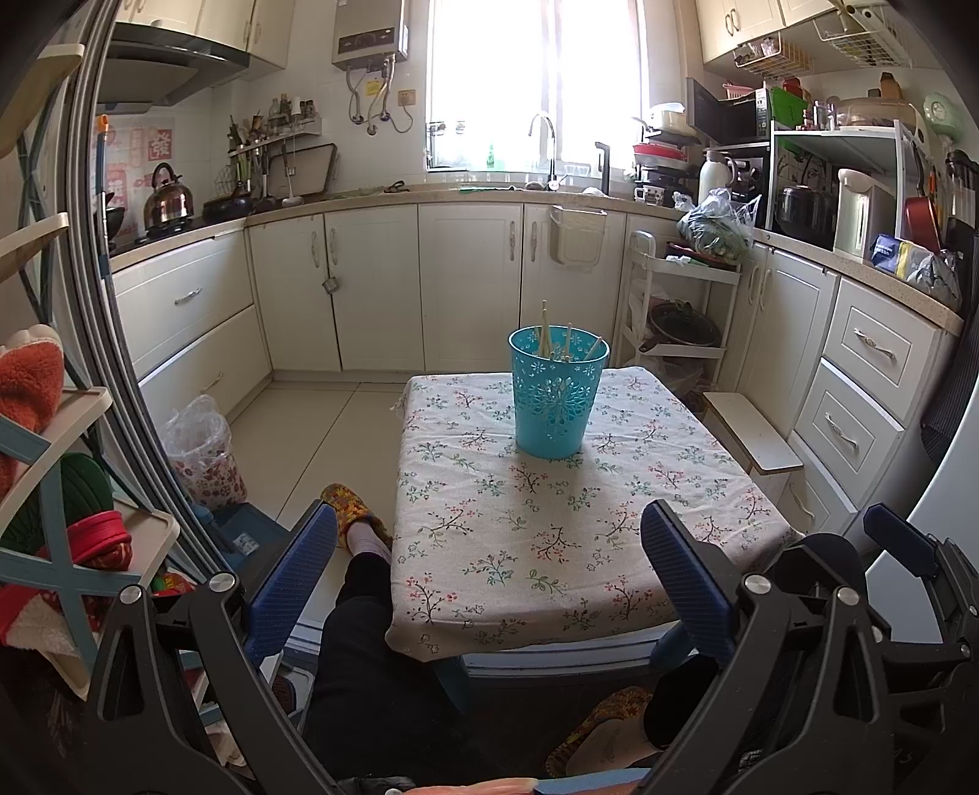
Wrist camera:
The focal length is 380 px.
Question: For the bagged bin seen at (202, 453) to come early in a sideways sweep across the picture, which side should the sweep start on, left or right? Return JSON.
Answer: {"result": "left"}

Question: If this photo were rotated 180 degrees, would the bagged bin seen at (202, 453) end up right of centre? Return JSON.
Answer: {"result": "yes"}

